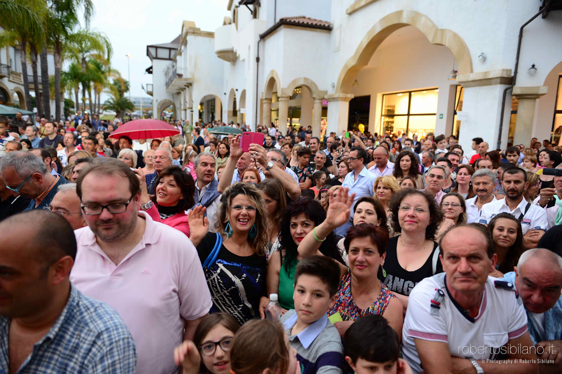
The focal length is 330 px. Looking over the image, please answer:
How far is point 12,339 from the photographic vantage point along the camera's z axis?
1.32m

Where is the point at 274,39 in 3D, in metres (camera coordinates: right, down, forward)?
(-0.41, -8.88, 19.88)

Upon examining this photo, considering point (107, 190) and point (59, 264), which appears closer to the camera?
point (59, 264)

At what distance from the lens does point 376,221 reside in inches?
140

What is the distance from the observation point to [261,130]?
712 inches

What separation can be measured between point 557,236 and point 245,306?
318cm

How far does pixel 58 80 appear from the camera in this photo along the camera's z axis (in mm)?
24172

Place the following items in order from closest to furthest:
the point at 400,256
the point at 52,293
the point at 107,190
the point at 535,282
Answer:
the point at 52,293 < the point at 107,190 < the point at 535,282 < the point at 400,256

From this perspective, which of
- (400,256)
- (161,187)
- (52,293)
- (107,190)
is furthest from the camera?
(161,187)

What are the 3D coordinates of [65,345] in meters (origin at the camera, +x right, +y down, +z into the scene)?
(-0.85, 0.63, 1.31)

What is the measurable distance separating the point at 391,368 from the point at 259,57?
74.7 feet

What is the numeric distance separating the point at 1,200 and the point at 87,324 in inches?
140

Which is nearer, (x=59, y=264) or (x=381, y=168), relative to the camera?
(x=59, y=264)

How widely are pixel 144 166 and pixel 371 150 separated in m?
6.92

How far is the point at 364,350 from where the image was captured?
188 cm

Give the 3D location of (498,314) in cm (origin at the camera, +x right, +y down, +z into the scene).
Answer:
(139, 82, 212)

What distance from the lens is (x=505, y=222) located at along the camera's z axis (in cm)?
337

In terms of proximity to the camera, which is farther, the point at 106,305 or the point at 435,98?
the point at 435,98

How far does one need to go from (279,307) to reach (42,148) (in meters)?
4.79

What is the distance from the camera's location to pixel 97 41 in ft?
87.1

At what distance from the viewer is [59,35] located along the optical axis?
2228 centimetres

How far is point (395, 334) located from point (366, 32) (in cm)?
1554

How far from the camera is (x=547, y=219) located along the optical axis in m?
4.46
